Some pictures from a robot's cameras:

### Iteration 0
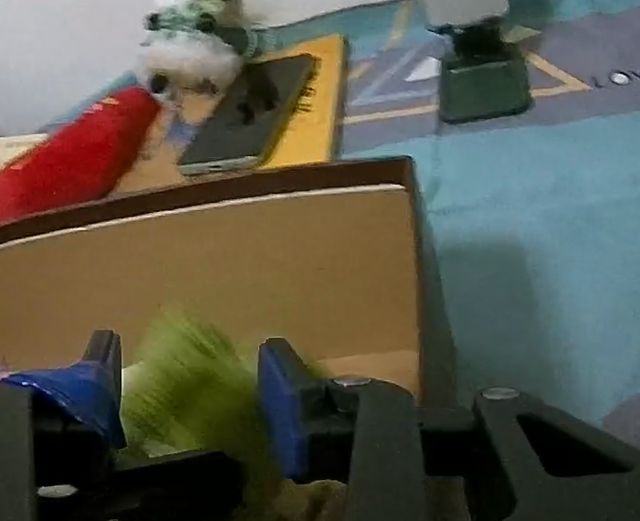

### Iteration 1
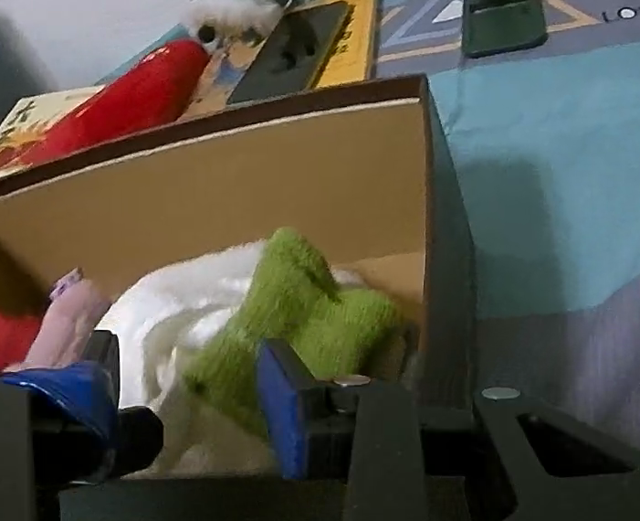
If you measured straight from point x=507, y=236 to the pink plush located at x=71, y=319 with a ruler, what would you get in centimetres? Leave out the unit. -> 24.3
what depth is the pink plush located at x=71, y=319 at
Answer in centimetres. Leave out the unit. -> 35.0
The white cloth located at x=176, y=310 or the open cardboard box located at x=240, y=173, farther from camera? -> open cardboard box
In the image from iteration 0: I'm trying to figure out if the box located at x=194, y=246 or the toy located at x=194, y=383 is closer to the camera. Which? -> toy
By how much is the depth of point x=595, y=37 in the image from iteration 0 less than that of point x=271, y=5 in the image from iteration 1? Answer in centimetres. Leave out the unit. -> 12.9
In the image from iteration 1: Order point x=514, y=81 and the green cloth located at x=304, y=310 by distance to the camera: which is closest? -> green cloth located at x=304, y=310
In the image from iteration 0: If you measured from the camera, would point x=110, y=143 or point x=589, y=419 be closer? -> point x=589, y=419
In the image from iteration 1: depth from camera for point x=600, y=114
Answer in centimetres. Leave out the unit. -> 40.9
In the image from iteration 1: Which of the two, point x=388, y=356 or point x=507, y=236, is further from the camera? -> point x=507, y=236
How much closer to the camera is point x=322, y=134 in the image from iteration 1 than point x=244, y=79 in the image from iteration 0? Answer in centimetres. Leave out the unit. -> 24.9
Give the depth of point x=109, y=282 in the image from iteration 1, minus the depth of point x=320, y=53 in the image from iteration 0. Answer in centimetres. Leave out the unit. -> -16.7
